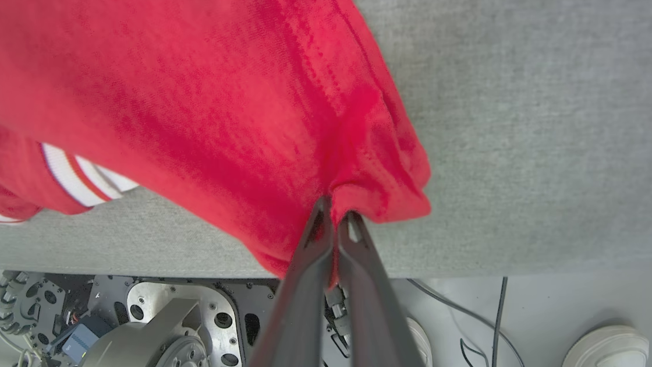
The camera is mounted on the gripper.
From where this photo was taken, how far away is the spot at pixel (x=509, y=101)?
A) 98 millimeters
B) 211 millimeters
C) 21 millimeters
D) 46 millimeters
A
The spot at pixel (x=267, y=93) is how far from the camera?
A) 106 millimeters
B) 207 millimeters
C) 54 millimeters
A
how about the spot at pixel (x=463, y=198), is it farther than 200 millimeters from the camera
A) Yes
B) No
B
